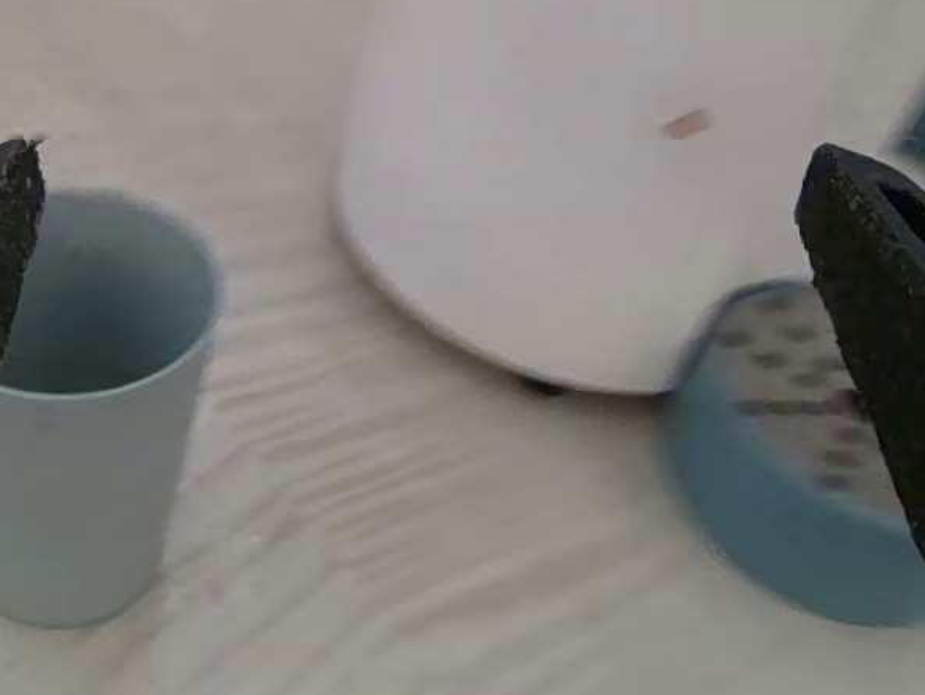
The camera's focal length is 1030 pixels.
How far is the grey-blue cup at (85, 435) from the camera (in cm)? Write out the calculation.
Physical span: about 12.5 cm
Edge pixels: (43, 626), (139, 200)
Span in the image = sqrt((139 - 43)^2 + (626 - 200)^2) = 437 px
Depth = focal length * physical span / span in the image = 1030 * 12.5 / 437 = 29.5 cm
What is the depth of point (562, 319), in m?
0.380
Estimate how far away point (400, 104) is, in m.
0.392
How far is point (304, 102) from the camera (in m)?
0.559
